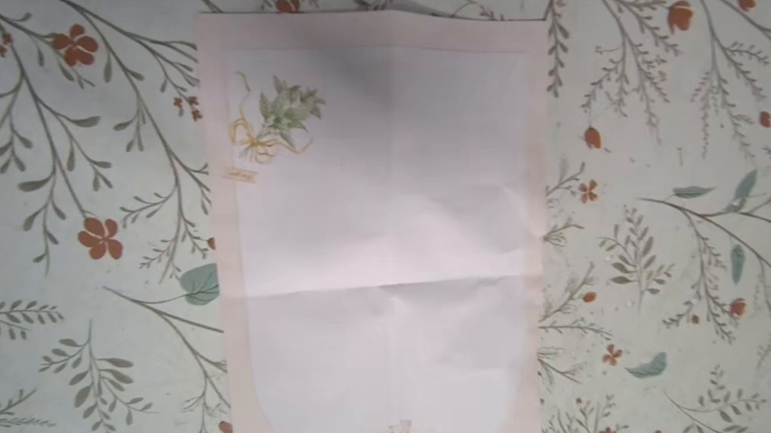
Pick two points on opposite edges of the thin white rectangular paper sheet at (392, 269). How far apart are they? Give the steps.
Actual size ≈ 16.7 cm
Opposite edges: (220, 284), (540, 258)
Size in the image = √((540 - 220)² + (284 - 258)²) = 321 px
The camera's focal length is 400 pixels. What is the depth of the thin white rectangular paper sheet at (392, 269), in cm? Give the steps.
Distance = focal length × actual size / size in the image = 400 × 16.7 / 321 = 20.8 cm
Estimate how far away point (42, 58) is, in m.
0.167
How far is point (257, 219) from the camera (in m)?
0.192
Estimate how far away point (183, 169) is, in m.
0.183
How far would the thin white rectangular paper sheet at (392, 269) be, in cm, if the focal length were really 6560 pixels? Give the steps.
Distance = focal length × actual size / size in the image = 6560 × 16.7 / 321 = 341.3 cm
